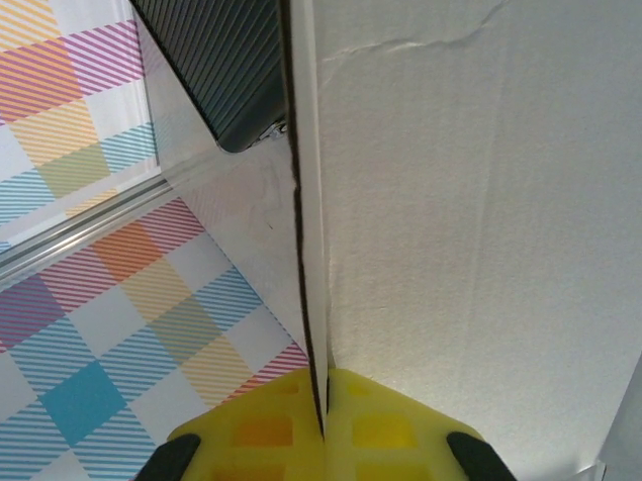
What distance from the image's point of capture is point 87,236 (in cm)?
66.4

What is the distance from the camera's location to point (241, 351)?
0.67m

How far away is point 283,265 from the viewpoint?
1.637ft

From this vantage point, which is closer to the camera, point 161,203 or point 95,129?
point 95,129

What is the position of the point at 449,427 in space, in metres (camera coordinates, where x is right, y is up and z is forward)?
(0.021, -0.031, 0.065)

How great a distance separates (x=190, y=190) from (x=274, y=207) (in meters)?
0.25

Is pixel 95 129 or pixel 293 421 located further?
pixel 95 129

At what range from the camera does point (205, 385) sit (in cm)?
63.2

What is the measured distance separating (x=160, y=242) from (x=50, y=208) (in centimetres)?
17.4

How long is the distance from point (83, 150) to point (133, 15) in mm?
210

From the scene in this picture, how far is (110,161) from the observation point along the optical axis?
0.60m

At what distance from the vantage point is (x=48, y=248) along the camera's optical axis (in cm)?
62.8

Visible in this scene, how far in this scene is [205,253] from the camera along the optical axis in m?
0.72

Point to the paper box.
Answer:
[472, 199]

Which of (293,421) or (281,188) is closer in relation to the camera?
(293,421)

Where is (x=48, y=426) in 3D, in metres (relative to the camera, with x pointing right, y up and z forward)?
(-0.389, -0.266, 0.555)

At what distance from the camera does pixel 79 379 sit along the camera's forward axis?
1.928 ft

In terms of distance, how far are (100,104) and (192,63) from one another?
33.5 centimetres
